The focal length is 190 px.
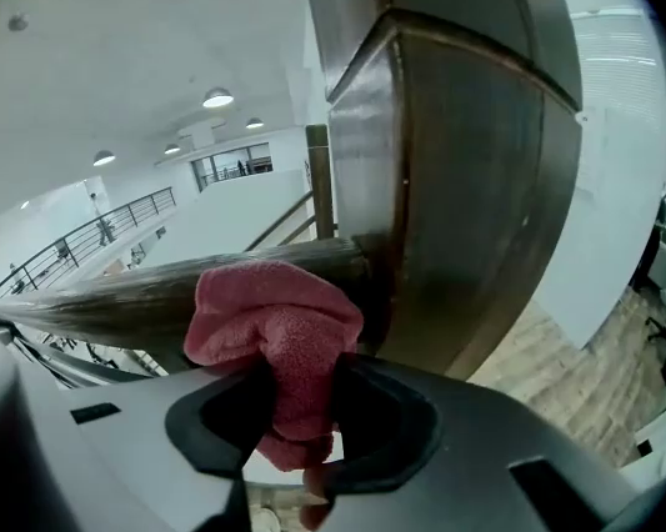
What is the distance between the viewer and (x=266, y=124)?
18.258 feet

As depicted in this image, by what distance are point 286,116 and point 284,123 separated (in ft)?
0.80

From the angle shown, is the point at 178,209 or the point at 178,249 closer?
the point at 178,249

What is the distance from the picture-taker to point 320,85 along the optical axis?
1820mm

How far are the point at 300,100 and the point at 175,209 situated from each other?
7217 mm

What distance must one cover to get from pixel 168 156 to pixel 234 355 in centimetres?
937.7

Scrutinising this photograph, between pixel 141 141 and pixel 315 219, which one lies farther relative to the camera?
pixel 141 141

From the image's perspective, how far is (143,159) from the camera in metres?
4.34

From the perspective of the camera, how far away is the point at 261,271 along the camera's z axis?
0.317ft

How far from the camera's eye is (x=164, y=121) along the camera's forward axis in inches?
146.46

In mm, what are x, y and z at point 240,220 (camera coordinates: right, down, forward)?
(-839, -421, 1582)

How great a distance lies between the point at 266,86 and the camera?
393.2 cm

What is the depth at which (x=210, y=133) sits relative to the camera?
14.482 feet

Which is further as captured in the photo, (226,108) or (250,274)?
(226,108)

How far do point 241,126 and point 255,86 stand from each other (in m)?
1.88

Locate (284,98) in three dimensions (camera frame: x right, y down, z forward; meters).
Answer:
(-1.395, -5.497, 4.826)

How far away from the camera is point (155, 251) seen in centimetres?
159.5
